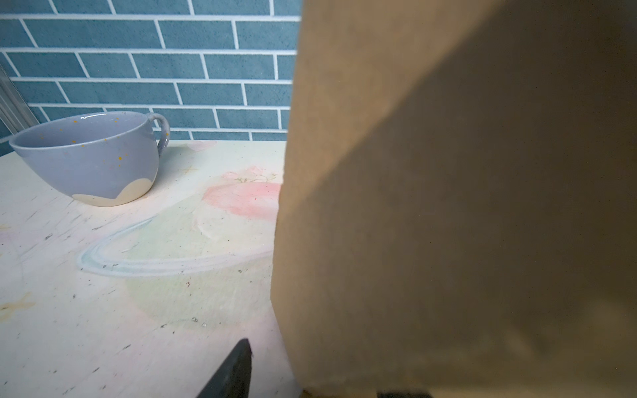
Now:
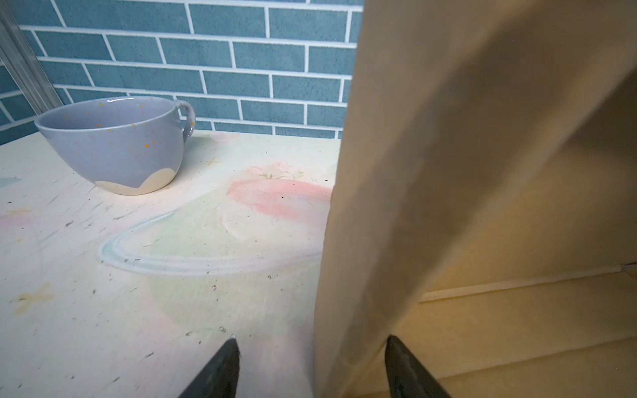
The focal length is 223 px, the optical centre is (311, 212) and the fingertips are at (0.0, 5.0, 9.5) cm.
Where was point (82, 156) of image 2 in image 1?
[57, 172]
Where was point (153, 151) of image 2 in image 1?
[127, 162]
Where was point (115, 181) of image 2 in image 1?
[92, 194]
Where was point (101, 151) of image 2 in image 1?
[75, 165]
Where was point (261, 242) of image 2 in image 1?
[234, 241]
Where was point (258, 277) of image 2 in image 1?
[229, 272]
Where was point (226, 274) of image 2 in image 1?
[199, 271]
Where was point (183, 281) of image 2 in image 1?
[159, 280]
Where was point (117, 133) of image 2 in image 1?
[90, 148]
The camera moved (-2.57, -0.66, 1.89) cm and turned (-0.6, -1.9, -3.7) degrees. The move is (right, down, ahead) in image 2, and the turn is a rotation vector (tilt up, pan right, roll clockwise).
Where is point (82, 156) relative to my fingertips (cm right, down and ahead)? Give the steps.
In image 1: (57, 172)
Lens distortion: small
Corrected for the turn = (57, 172) rotated by (0.6, 1.9, 3.7) degrees = (76, 156)
Parallax in x = 76 - 82 = -6 px, too small to triangulate
Depth by eye ≈ 20.9 cm
Right of the camera ≈ -21.4 cm
Down from the camera ≈ -5.0 cm
Offset = (right, down, depth) - fingertips = (-21.4, -5.0, 20.9) - (0.0, 5.0, 9.5) = (-21.4, -10.0, 11.4) cm
Would closing now pinch that exact spot? no
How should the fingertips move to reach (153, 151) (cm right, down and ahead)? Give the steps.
In image 1: (127, 162)
Lens distortion: small
Corrected for the turn = (127, 162) rotated by (0.6, 1.9, 3.7) degrees = (142, 150)
Parallax in x = 142 - 153 = -11 px
Pixels from centre = 142 - 311 = -169 px
Depth = (focal length · move right - pixels from centre · move ahead) / parallax = (223 · (-2.57) - (-169) · 1.89) / (-11) = (-573.11 - (-319.41)) / (-11) = -253.7 / (-11) = 23.1 cm
Right of the camera ≈ -16.3 cm
Down from the camera ≈ -6.0 cm
Offset = (right, down, depth) - fingertips = (-16.3, -6.0, 23.1) - (0.0, 5.0, 9.5) = (-16.3, -11.0, 13.6) cm
Would closing now pinch that exact spot? no
